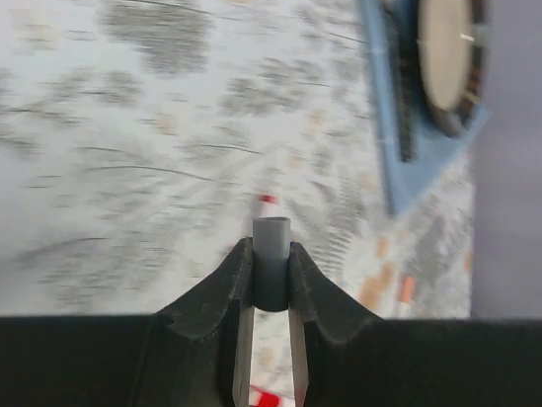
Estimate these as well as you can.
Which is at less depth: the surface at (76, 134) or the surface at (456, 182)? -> The surface at (76, 134) is closest.
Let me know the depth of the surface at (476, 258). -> Looks like 71.4 cm.
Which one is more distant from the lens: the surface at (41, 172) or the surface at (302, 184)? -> Farther: the surface at (302, 184)
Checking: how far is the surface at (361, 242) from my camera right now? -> About 35.5 cm.
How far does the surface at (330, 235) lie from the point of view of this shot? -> It's about 31.3 cm away.
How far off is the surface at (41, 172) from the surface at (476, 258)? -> Best guess: 74.3 cm.
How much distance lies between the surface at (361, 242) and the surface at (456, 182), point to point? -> Best guess: 26.5 cm.
